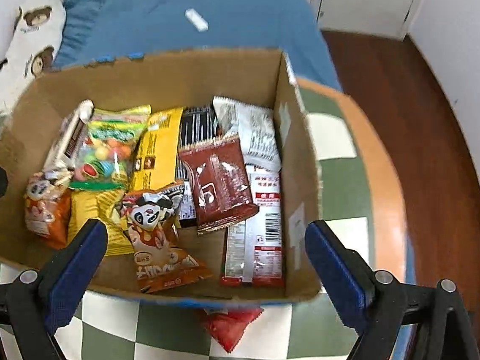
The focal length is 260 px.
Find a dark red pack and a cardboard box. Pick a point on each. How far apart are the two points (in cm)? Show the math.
Dark red pack: pixel (220, 188), depth: about 23.6 cm
Cardboard box: pixel (296, 158), depth: about 21.7 cm
Offset in the image plane: about 7.1 cm
Depth offset = 23.6 - 21.7 = 1.9 cm
Straight-line distance = sqrt(offset in the image plane^2 + depth offset^2) = sqrt(7.1^2 + 1.9^2) = 7.3 cm
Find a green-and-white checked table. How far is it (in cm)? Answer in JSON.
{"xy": [173, 353], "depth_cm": 19.3}
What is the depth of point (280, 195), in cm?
26.2
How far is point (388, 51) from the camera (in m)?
1.428
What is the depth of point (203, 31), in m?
0.937
